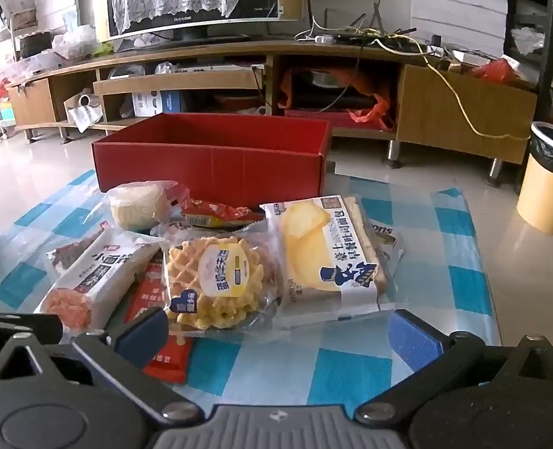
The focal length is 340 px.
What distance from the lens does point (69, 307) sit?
0.220 m

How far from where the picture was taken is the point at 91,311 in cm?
22.1

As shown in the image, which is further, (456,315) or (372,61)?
(372,61)

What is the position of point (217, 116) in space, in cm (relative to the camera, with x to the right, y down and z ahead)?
(-9.2, -16.8, 50.1)

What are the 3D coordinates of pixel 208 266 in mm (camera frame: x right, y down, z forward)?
(-51, 31, 250)

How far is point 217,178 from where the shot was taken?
36.2cm

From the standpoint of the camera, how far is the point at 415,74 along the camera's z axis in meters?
0.830

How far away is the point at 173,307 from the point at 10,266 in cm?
24.9

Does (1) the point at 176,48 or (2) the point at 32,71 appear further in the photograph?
(2) the point at 32,71

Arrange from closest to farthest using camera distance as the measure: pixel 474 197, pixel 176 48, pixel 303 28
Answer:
pixel 474 197 < pixel 176 48 < pixel 303 28

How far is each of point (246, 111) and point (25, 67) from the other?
47.56 inches

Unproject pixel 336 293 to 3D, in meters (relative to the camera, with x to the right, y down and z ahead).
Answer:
(0.045, 0.051, 0.244)

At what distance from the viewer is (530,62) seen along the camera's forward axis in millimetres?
794

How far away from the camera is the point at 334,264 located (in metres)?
0.264

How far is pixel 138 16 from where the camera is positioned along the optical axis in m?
1.103

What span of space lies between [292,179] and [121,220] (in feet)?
0.598

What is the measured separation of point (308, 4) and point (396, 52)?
44.7cm

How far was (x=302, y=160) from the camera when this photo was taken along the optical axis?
33.3 centimetres

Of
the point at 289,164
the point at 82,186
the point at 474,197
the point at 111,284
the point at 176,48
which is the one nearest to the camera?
the point at 111,284

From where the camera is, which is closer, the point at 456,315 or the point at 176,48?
the point at 456,315

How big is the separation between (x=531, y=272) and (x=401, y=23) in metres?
0.994

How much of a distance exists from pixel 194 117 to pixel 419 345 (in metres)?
0.501

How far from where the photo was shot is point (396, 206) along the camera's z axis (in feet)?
1.274
